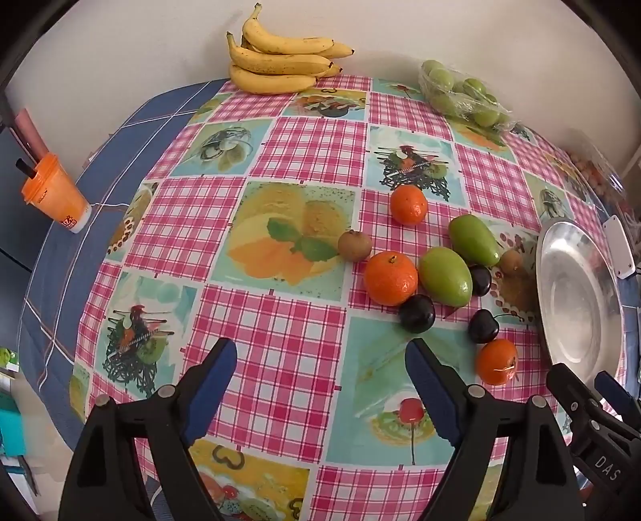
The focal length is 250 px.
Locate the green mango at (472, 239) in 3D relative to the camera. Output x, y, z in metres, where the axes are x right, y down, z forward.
(0.130, -0.030, 0.179)

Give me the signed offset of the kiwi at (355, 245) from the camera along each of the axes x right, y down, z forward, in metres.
(0.027, -0.023, 0.186)

